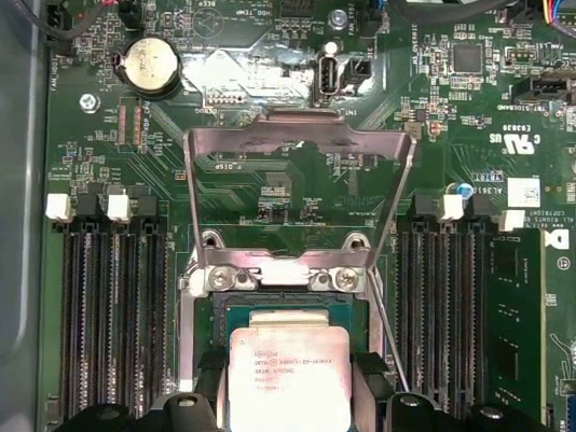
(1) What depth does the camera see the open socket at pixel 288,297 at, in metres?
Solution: 0.160 m
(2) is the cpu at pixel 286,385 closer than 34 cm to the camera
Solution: yep
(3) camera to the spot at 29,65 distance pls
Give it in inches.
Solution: 5.9 in
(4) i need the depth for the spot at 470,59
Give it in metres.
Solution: 0.173 m
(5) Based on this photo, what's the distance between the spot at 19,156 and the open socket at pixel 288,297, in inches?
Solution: 4.3 in
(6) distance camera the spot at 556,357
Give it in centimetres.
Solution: 17.4 cm
